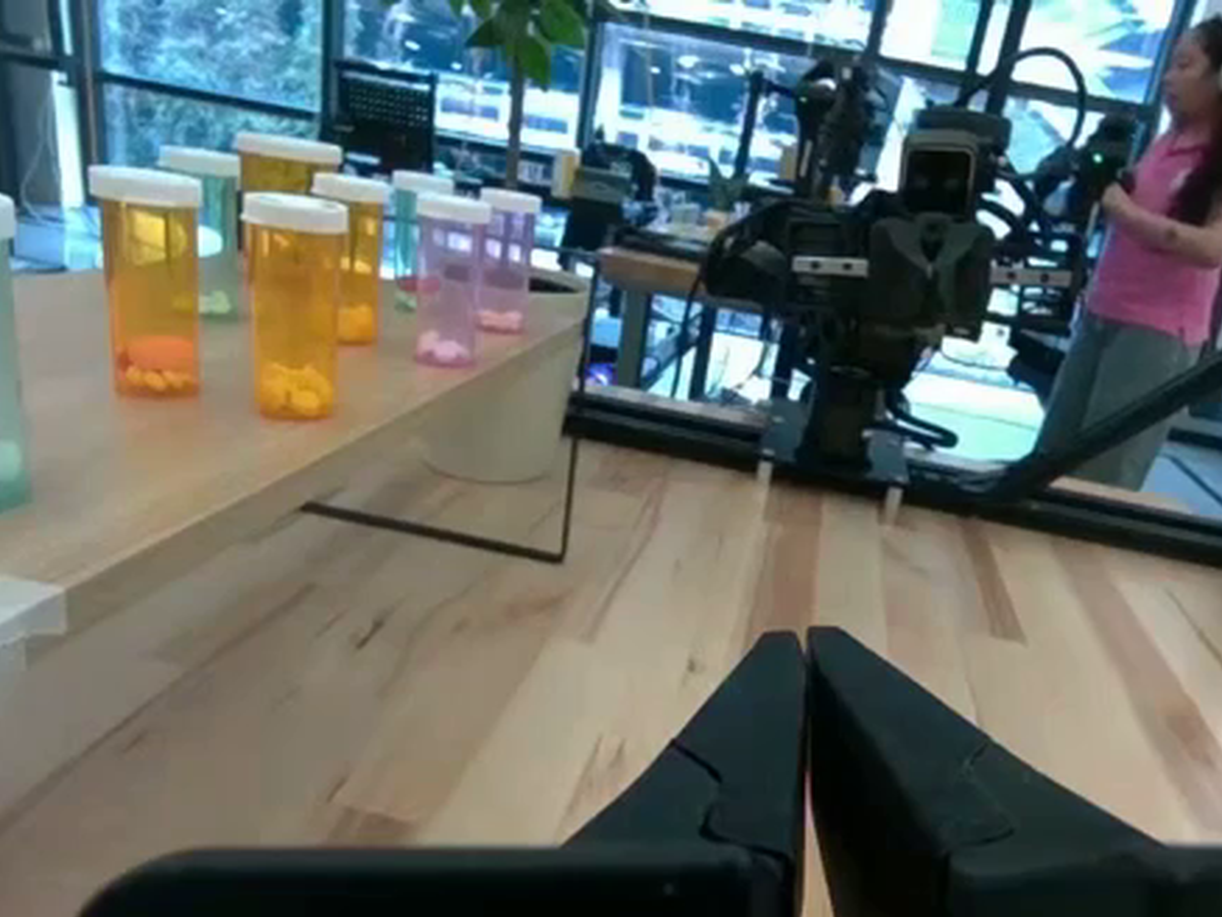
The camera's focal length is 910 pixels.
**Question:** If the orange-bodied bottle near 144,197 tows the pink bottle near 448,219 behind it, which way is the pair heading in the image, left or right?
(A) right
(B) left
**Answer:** (B)

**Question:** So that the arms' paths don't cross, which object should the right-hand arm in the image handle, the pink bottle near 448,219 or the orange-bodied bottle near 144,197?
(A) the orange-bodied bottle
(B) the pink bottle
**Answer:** (B)

